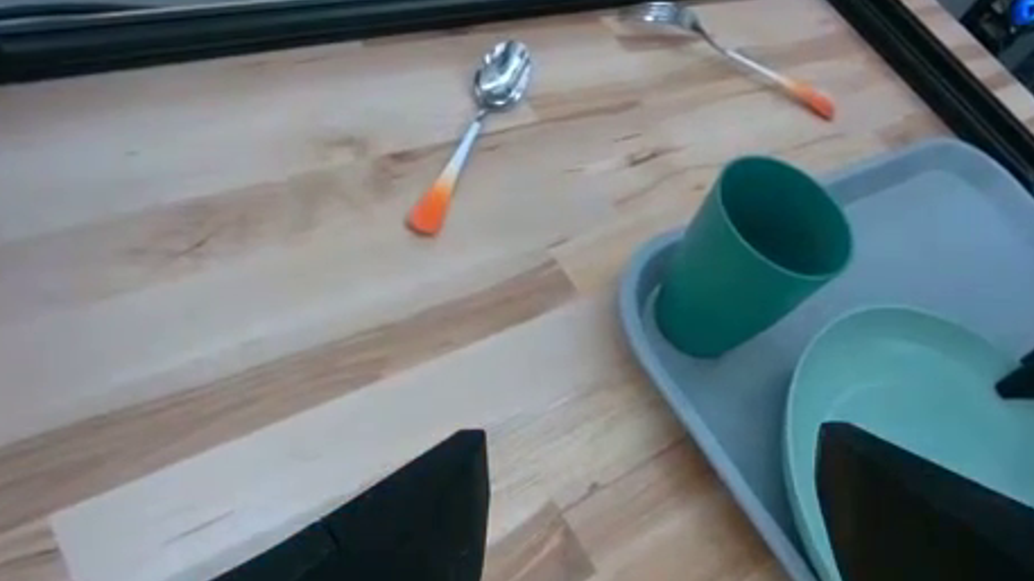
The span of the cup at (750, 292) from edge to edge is 66 mm.
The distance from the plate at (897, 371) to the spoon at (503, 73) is 321 mm.
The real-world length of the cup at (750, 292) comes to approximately 117 mm.
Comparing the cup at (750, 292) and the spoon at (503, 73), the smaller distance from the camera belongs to the cup.
